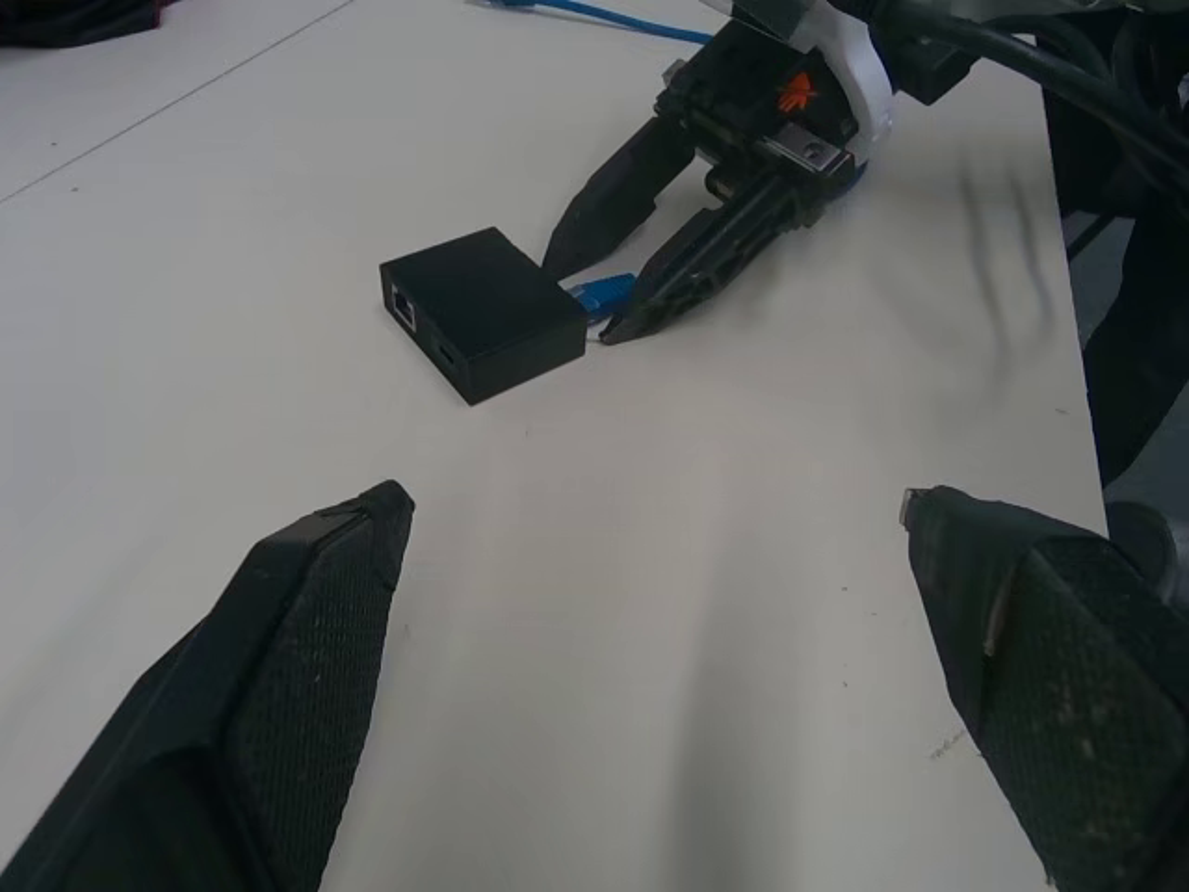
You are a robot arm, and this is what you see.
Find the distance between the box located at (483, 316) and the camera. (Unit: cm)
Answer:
23.1 centimetres or so.
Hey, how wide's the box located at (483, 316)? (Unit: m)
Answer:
Around 0.049 metres across.
